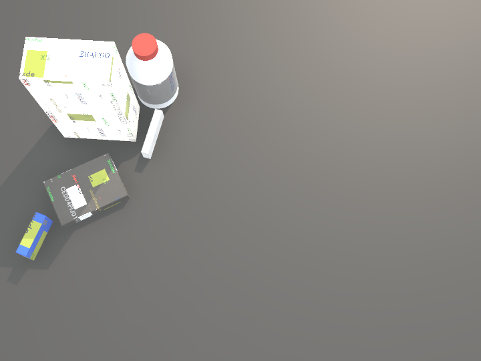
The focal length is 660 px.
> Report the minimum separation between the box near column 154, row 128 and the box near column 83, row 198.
1.5 in
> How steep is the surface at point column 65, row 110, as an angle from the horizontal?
90 deg
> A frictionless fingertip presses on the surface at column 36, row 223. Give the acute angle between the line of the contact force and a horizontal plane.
89 deg
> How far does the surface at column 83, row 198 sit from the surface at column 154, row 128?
5.1 in
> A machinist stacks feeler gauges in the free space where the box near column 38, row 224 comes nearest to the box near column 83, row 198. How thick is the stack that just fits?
0.4 in
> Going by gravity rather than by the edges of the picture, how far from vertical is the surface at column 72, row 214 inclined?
90 deg
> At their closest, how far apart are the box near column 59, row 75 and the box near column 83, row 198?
0.9 in
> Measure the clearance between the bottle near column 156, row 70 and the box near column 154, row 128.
0.4 in
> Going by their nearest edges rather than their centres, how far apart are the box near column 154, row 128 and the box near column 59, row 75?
0.6 in
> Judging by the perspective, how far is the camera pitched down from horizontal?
75 deg
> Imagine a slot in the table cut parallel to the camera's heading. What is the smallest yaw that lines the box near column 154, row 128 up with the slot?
15 deg
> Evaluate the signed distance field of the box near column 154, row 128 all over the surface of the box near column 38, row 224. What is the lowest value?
5.7 in
